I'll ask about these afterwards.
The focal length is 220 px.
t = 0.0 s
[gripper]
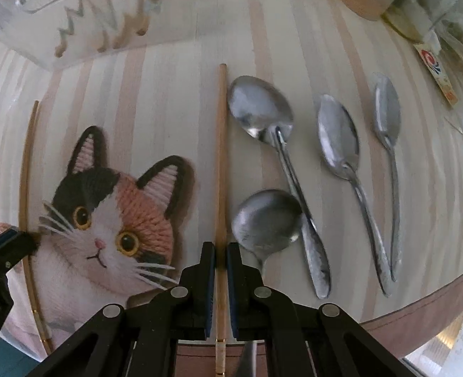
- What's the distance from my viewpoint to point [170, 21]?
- 14.8 cm.
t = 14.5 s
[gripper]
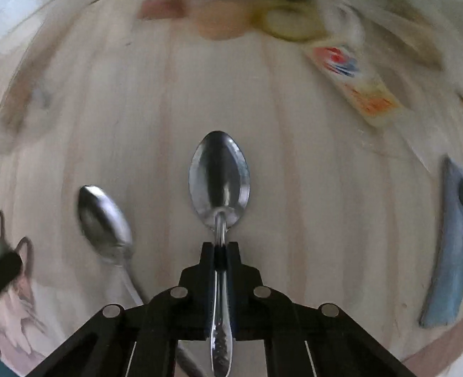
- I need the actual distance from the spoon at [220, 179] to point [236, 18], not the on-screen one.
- 15.7 cm.
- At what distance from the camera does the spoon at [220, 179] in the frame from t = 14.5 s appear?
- 13.1 cm.
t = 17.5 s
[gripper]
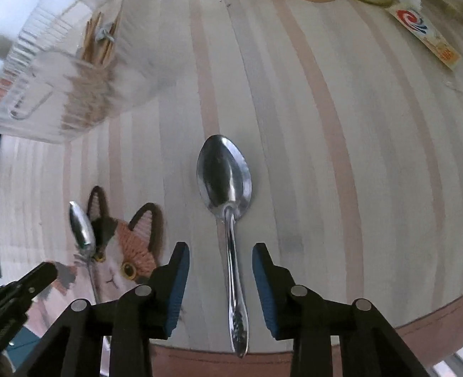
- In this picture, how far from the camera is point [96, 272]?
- 19.2 cm.
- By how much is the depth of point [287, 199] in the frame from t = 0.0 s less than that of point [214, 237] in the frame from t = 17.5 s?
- 3.6 cm.
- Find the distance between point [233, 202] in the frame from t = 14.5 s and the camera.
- 13.1 cm.
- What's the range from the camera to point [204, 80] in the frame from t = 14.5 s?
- 16.3 cm.
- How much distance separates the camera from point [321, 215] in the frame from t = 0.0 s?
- 14.8 cm.
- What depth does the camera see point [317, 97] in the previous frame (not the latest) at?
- 15.5 cm.
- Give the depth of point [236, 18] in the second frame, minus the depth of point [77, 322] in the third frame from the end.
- 3.7 cm.
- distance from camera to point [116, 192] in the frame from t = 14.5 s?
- 14.7 cm.
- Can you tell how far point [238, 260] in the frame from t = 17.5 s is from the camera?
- 16.1 cm.
